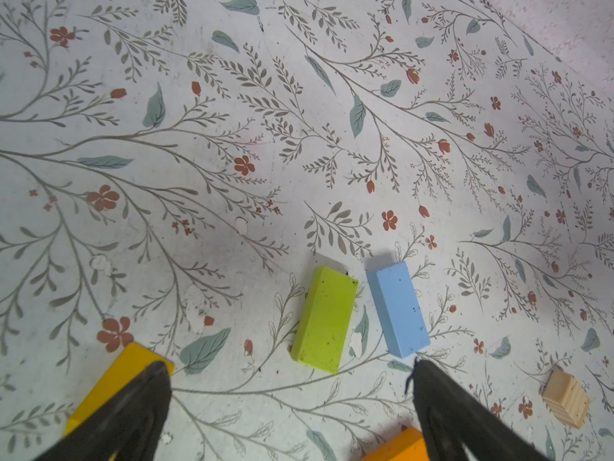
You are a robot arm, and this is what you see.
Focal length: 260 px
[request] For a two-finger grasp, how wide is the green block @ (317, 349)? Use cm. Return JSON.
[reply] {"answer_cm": 3.3}
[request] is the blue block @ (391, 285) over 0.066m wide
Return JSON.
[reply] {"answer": false}
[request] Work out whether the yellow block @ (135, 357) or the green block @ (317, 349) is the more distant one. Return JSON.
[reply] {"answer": "green block"}
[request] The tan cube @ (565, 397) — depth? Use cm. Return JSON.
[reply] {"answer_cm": 22.5}
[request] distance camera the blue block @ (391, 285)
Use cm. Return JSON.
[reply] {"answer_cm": 19.5}
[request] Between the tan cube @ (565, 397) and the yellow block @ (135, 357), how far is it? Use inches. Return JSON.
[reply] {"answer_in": 13.4}
